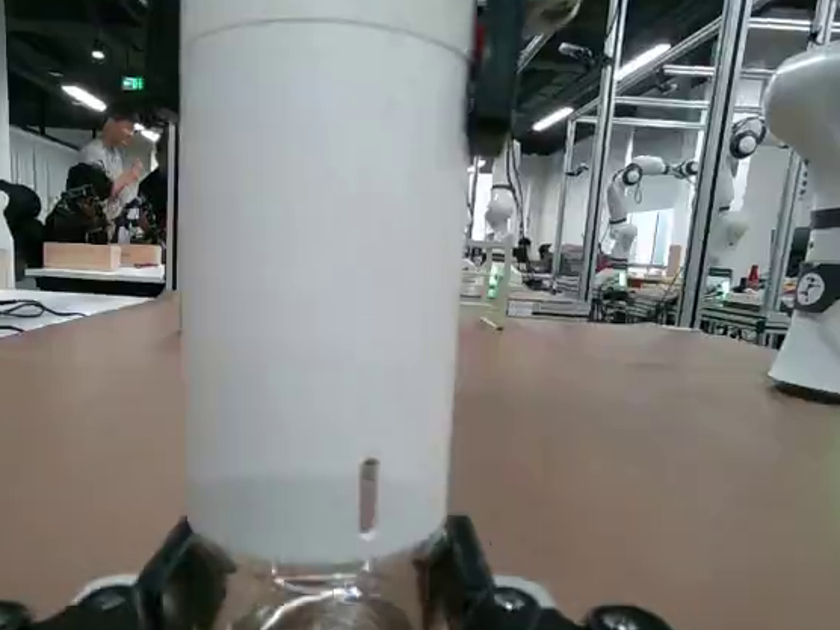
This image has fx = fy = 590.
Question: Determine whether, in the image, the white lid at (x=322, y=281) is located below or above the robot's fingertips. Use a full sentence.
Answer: In the image, the white lid at (x=322, y=281) is above the robot's fingertips.

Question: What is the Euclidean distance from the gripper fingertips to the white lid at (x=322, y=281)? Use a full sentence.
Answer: The gap between the jaw tips and the white lid at (x=322, y=281) is about 0.080m.

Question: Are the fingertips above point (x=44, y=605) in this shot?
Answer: Yes.

